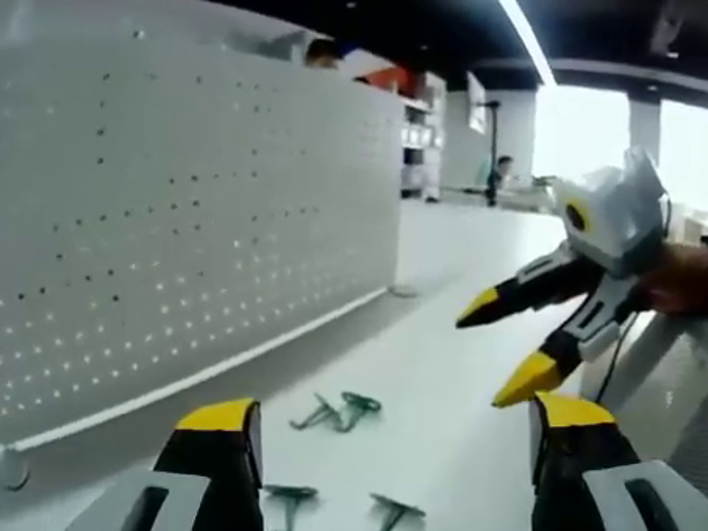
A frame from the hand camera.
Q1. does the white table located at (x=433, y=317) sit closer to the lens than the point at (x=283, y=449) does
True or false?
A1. false

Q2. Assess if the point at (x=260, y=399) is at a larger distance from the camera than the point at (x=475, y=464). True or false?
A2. true

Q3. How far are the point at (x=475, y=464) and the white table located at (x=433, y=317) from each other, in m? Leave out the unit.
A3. 0.303

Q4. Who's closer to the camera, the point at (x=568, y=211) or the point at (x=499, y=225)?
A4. point at (x=568, y=211)

